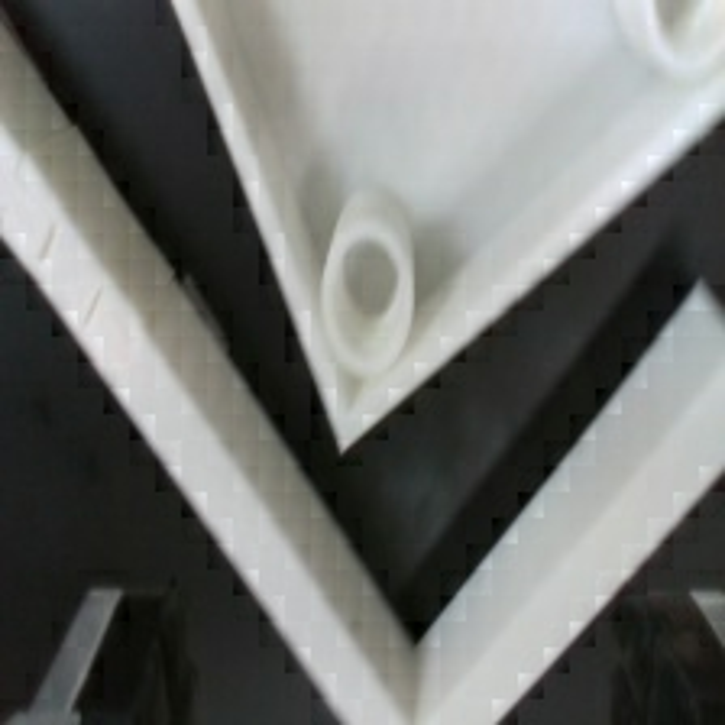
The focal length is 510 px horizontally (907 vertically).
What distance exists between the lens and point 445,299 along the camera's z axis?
0.646ft

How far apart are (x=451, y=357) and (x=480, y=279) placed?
2.9cm

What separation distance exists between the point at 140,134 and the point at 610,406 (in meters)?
0.195

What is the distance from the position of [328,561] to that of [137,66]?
0.133 meters

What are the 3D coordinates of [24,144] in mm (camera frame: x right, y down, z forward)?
(-122, -43, 182)

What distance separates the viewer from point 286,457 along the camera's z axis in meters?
0.221

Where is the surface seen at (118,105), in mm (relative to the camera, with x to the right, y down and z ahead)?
(-95, -54, 195)

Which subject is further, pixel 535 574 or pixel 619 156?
pixel 535 574

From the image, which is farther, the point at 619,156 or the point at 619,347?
the point at 619,347

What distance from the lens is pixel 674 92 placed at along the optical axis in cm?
16.2

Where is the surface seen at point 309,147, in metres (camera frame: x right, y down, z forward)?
(-0.022, -0.045, 0.193)

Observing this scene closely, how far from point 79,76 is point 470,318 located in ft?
0.506

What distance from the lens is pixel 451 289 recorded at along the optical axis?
0.198m

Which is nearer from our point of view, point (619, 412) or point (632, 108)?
point (632, 108)

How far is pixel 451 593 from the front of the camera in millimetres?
238

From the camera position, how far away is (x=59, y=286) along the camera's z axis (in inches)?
7.34

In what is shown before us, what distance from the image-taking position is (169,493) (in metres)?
0.238

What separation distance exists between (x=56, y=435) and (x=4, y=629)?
0.278ft

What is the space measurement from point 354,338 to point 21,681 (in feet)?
0.739

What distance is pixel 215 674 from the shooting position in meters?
0.263

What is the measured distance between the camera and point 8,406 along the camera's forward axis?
0.231 meters
